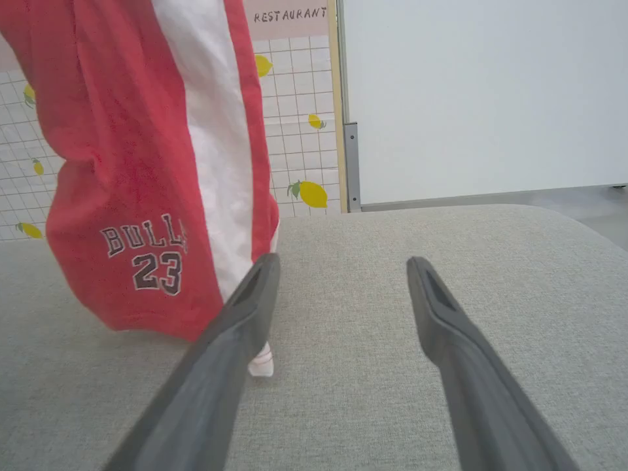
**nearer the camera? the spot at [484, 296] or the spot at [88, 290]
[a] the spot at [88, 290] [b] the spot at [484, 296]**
a

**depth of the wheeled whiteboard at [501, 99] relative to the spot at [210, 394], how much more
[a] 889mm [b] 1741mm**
a

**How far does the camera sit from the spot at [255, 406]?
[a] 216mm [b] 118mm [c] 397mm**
a

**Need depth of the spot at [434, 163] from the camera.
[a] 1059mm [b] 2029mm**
a

